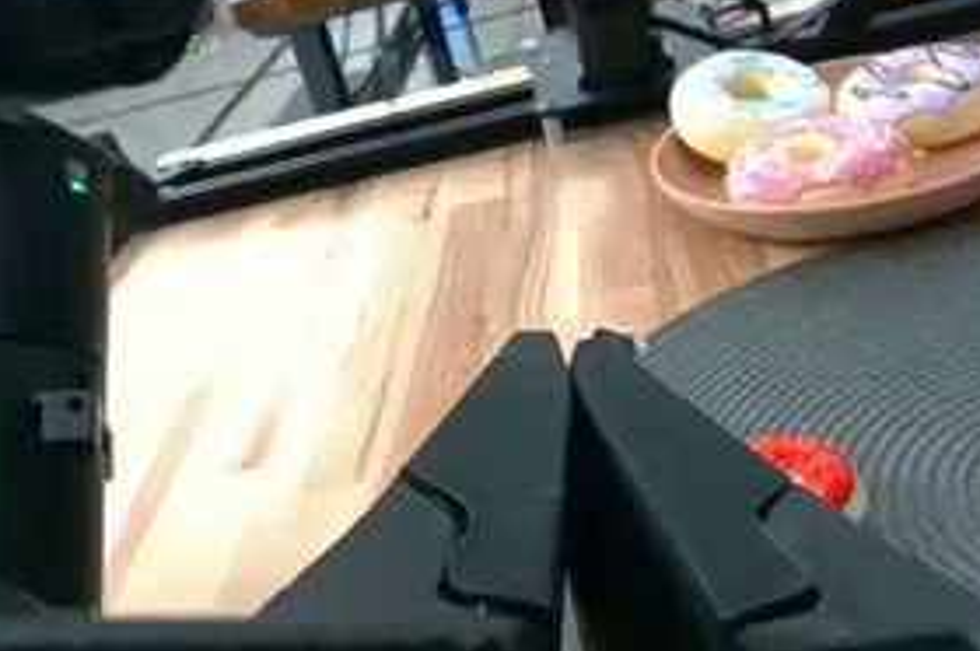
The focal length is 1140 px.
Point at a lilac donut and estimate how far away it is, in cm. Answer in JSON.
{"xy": [929, 89], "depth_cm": 54.7}
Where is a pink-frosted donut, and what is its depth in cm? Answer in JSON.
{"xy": [827, 155], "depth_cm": 52.4}
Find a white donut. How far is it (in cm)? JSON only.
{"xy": [740, 89], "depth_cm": 61.8}
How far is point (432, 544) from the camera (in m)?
0.064
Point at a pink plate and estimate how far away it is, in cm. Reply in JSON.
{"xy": [967, 173], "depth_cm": 48.4}
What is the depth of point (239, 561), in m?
0.421
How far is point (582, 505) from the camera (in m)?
0.087
